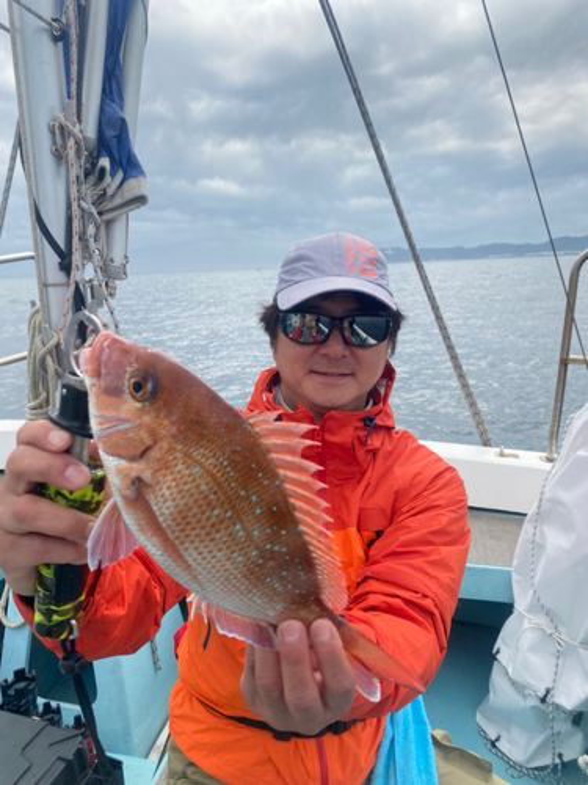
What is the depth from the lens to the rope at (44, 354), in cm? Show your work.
Edge pixels: (37, 304), (37, 419)
True span parallel to the image plane ≈ 10.1 cm
Apparent span = 419 - 304 = 115 px
Focal length ≈ 560 px
Distance = focal length * true span / apparent span = 560 * 10.1 / 115 = 49.2 cm
